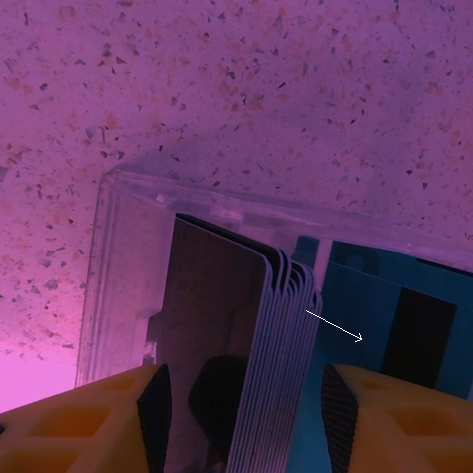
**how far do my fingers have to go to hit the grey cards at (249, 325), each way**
Right: 0 millimetres, then up: 23 millimetres, then back: 7 millimetres

